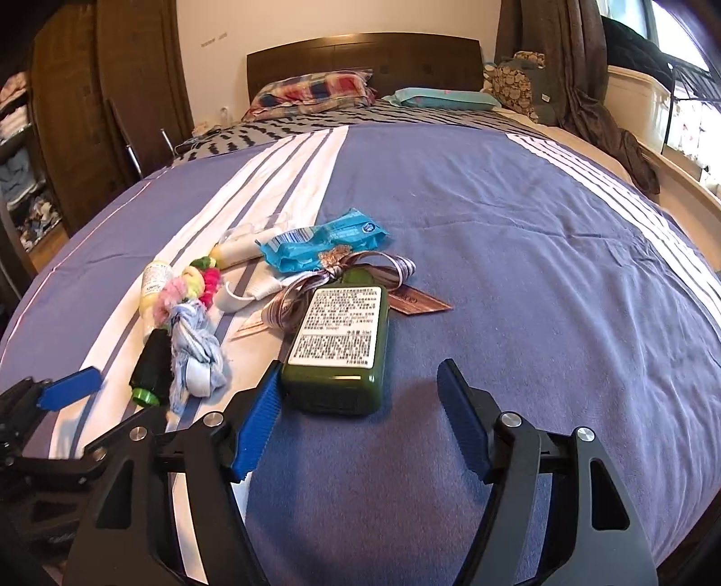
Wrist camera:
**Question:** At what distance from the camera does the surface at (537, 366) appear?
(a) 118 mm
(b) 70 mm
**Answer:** a

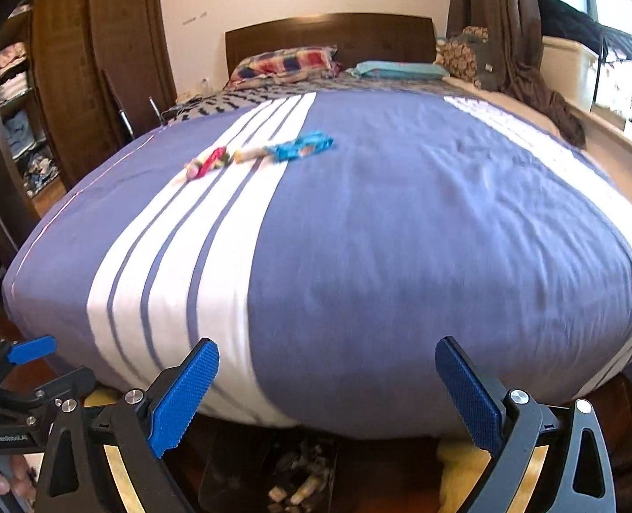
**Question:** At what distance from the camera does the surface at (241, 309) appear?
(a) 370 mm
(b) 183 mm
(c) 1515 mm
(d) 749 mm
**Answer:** b

